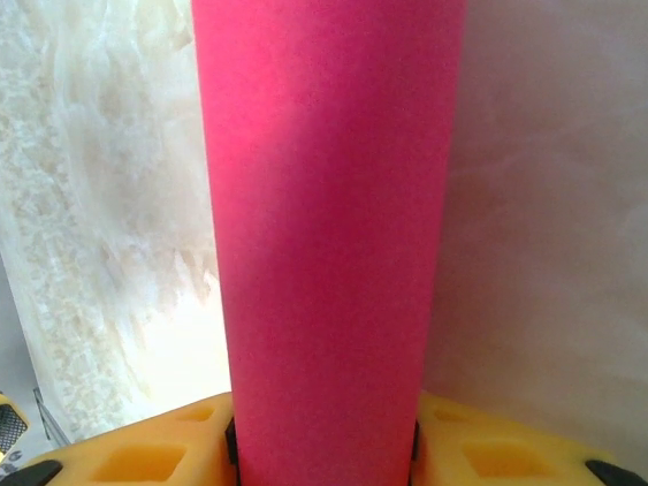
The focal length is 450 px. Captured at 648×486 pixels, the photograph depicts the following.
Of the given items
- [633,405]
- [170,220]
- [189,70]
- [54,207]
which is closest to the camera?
[633,405]

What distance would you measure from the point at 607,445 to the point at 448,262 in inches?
1.60

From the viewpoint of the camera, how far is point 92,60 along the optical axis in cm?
18.8

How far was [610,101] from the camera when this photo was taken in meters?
0.063

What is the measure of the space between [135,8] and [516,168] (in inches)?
5.51

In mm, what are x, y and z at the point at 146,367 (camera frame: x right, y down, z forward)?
(-94, 66, 239)

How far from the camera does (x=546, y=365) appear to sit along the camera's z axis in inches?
3.16

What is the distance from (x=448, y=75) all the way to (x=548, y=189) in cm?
3.1

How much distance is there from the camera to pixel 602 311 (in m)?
0.071

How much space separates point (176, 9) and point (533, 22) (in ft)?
0.351

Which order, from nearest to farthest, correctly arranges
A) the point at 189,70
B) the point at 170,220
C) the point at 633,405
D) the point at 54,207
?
the point at 633,405 < the point at 189,70 < the point at 170,220 < the point at 54,207

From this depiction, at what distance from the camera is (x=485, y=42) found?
2.89 inches

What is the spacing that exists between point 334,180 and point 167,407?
0.217m

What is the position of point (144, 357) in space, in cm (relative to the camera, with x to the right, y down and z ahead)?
(-9.5, 6.0, 23.7)

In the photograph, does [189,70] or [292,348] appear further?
[189,70]

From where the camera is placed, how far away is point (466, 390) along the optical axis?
94mm

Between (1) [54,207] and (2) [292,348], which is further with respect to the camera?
(1) [54,207]

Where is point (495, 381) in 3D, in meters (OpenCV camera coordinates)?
(0.034, 0.027, 0.089)

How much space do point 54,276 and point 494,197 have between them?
0.355 metres

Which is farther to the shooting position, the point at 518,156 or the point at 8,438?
the point at 8,438

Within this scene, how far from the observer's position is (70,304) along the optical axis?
326mm

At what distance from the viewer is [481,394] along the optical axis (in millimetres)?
92

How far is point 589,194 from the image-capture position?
0.224 feet
